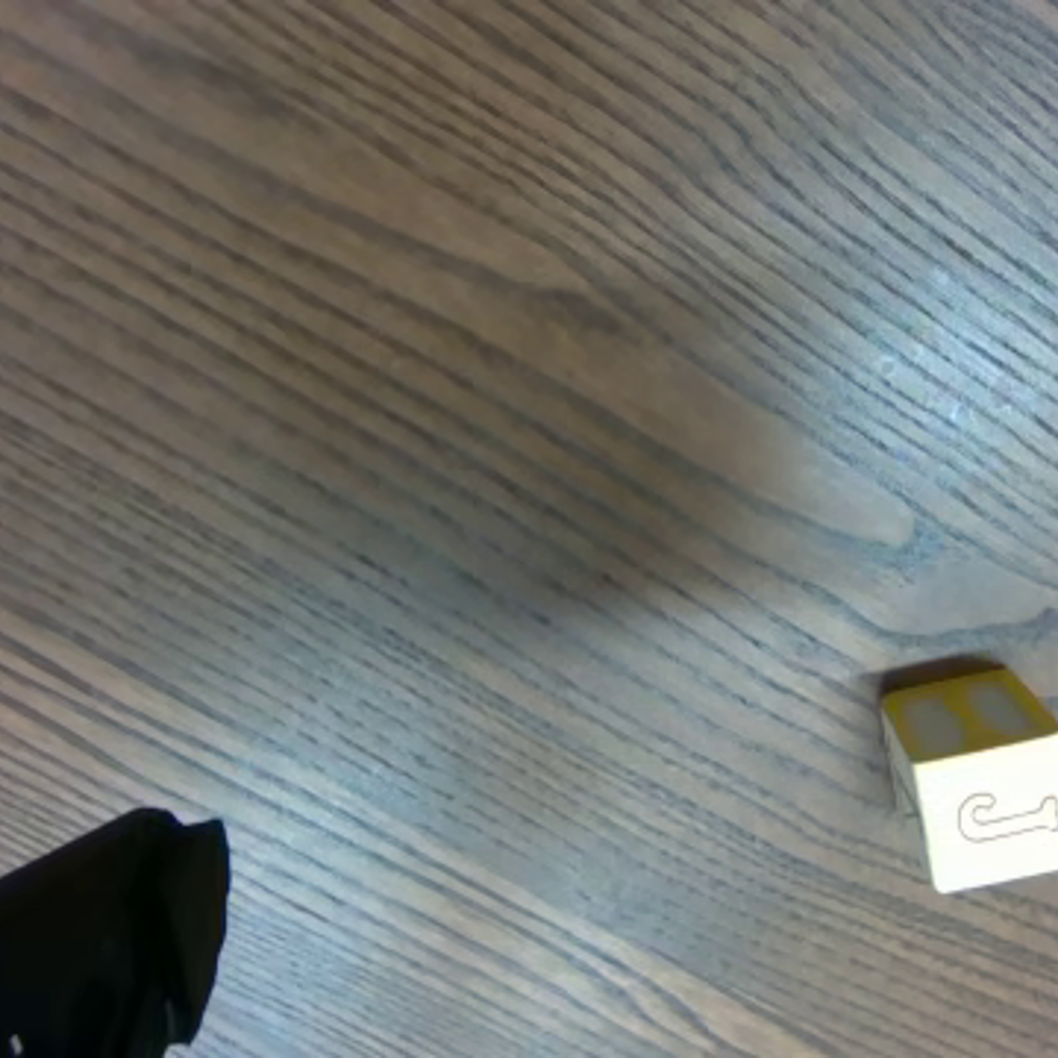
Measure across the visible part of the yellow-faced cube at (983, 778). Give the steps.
Physical span: about 4.1 cm
Opposite edges: (961, 676), (1005, 880)
Span in the image = sqrt((1005 - 961)^2 + (880 - 676)^2) = 209 px
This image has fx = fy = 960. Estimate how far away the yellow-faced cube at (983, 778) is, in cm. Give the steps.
Distance = focal length * physical span / span in the image = 960 * 4.1 / 209 = 18.8 cm
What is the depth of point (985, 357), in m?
0.19
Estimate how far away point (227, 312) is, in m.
0.18
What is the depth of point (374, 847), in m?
0.22
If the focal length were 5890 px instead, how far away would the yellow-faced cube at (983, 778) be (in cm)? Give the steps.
Distance = focal length * physical span / span in the image = 5890 * 4.1 / 209 = 115.5 cm
